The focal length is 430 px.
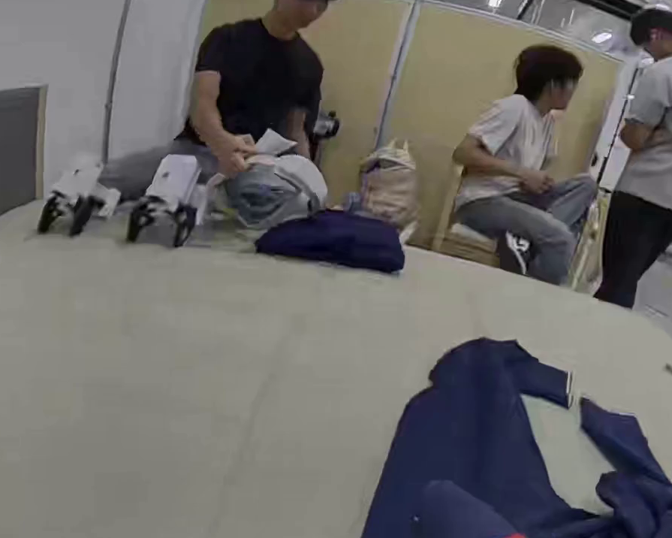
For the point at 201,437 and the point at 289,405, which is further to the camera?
the point at 289,405

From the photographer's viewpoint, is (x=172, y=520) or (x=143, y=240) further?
(x=143, y=240)

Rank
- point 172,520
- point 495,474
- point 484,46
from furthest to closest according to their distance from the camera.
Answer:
point 484,46 > point 495,474 > point 172,520

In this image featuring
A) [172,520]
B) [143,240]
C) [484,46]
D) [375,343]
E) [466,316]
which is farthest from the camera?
[484,46]

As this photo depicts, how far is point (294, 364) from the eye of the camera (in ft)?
1.708

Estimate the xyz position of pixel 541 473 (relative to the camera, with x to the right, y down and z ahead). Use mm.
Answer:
(200, 199, 350)

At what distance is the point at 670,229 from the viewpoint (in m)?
1.301

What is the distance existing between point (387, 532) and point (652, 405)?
21.04 inches

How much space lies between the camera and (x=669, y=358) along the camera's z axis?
74.3cm

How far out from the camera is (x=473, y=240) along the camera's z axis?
5.094ft

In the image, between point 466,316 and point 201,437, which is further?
point 466,316

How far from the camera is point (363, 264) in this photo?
89.9 cm

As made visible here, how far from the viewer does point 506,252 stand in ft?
4.670

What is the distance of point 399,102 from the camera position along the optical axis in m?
1.970

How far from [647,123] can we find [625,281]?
636 mm

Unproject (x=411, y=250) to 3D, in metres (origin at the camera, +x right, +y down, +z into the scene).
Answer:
(0.187, -0.049, 1.083)

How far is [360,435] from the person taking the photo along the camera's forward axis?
40.7 centimetres

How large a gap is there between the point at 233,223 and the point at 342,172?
1.032 meters

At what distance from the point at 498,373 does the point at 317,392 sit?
0.228 metres

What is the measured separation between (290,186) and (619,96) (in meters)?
1.635

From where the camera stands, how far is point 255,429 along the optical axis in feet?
1.321

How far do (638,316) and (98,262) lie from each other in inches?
52.27

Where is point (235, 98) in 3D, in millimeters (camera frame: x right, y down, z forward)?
(-341, -555, 1336)
